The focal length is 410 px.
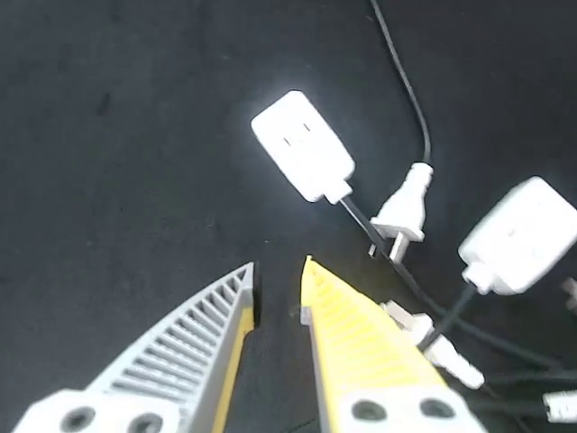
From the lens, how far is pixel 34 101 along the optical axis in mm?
231

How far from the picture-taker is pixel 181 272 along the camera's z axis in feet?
0.693

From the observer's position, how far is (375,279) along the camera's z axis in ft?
0.668

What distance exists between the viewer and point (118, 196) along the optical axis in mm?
220

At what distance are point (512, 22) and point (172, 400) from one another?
241mm

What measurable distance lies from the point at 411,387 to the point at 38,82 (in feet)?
0.810

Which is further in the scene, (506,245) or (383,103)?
(383,103)

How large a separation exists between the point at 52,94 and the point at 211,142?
0.313 feet

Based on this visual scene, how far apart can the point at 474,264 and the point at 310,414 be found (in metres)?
0.103

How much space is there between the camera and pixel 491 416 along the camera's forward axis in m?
0.190

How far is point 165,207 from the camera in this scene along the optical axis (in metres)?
0.217

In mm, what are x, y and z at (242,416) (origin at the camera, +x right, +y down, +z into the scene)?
(-18, 99, 198)

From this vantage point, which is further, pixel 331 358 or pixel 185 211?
pixel 185 211

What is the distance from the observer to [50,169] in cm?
22.5

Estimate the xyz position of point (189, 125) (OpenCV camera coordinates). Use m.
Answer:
(-0.048, -0.046, 0.222)

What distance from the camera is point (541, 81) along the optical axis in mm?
211

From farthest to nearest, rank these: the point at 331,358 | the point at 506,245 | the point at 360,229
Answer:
the point at 360,229 → the point at 506,245 → the point at 331,358

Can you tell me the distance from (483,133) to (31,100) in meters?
0.245

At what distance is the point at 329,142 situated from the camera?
0.645 ft

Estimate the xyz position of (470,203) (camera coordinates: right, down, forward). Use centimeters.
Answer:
(9.5, -0.4, 20.6)

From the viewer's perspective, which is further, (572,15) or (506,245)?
(572,15)

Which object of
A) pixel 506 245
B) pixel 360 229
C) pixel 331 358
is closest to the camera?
pixel 331 358
